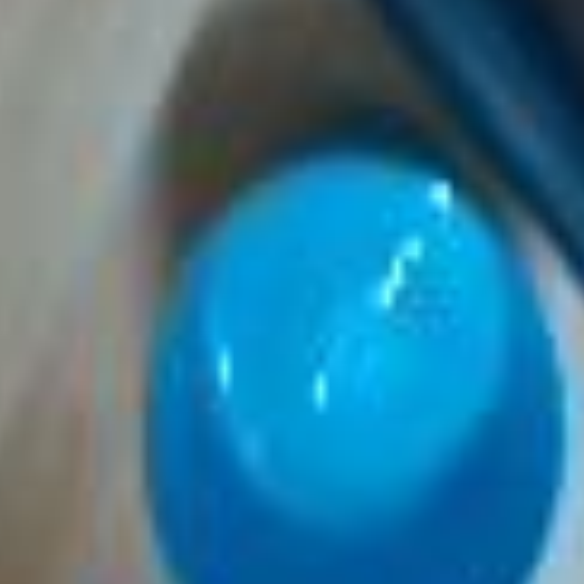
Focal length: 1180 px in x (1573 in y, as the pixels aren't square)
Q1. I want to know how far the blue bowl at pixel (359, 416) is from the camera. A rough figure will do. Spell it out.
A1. Three hundred sixty-five millimetres.

